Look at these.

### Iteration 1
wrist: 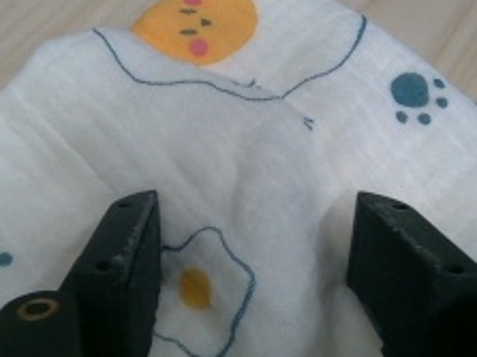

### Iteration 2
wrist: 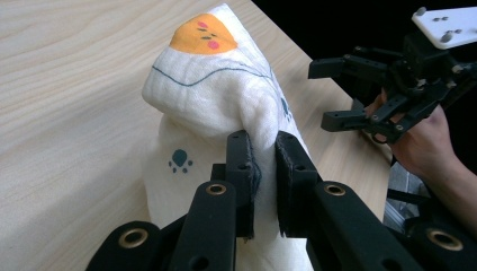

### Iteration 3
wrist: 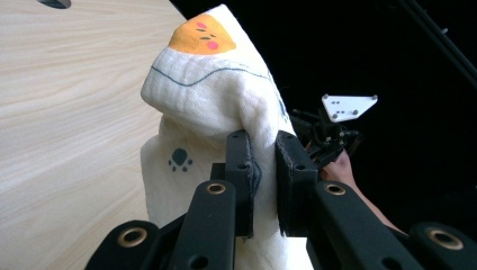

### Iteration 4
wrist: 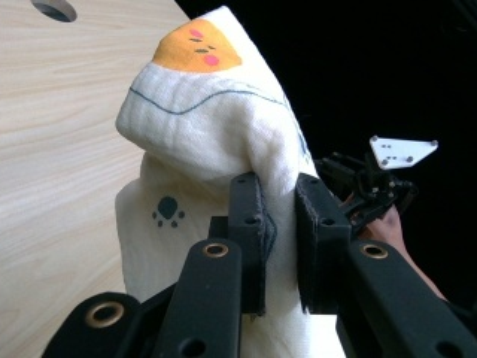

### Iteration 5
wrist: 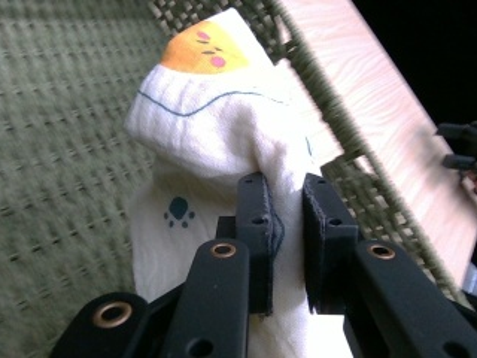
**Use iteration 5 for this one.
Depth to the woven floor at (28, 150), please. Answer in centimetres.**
20.9

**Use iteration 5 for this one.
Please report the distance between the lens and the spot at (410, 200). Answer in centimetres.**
45.6

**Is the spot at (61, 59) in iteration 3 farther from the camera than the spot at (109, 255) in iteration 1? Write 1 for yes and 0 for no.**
1

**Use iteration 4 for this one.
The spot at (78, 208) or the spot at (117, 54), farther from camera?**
spot at (117, 54)

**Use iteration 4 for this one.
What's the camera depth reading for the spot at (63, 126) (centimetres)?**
31.3

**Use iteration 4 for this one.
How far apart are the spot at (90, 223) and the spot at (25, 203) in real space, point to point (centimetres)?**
4.9

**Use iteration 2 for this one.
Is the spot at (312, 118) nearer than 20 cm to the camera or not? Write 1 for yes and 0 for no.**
0

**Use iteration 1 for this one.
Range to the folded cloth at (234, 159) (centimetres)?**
9.9

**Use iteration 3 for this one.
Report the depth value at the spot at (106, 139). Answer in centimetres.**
27.7

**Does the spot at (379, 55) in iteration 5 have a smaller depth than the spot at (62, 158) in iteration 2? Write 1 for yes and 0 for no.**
0

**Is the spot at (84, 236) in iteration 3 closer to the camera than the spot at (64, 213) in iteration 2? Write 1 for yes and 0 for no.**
0

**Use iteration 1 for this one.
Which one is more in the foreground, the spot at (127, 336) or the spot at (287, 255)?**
spot at (127, 336)

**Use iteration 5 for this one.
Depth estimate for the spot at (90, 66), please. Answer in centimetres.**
25.6

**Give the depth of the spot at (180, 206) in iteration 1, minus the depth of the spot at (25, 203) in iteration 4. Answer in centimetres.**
-15.9

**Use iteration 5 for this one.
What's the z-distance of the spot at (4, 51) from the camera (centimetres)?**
22.5

